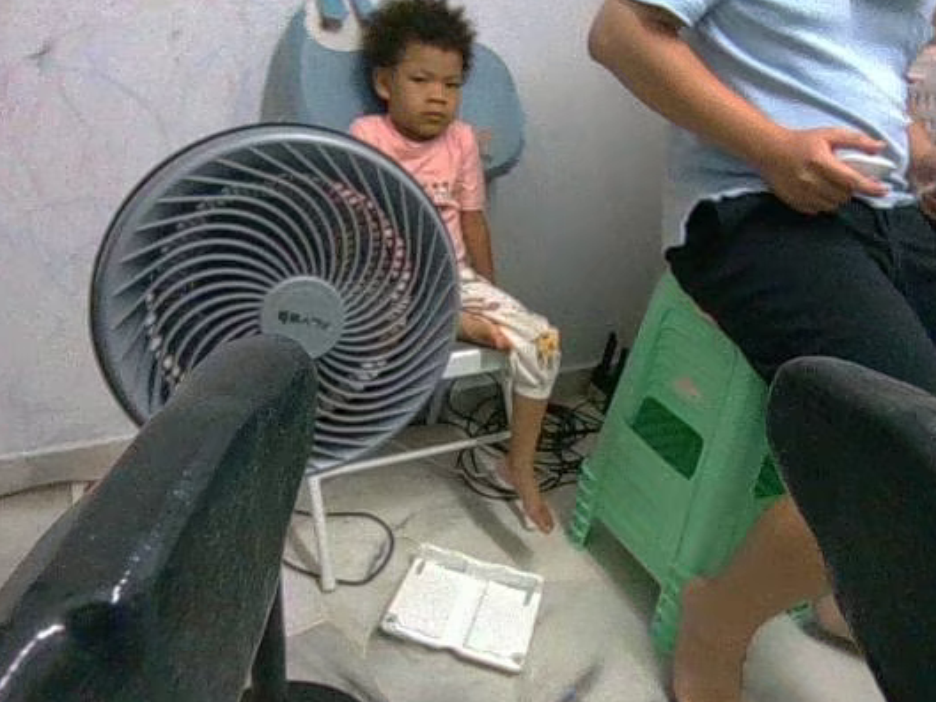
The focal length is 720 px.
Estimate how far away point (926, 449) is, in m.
0.071
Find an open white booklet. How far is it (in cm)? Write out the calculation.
Location: (463, 607)
Endpoints: (399, 584), (533, 628)
Size in pixels = sqrt((533 - 399)^2 + (628 - 584)^2) = 141 px
Actual size ≈ 22.4 cm
Distance = focal length * actual size / size in pixels = 720 * 22.4 / 141 = 114.4 cm
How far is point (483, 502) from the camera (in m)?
1.403
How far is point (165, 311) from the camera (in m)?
0.495
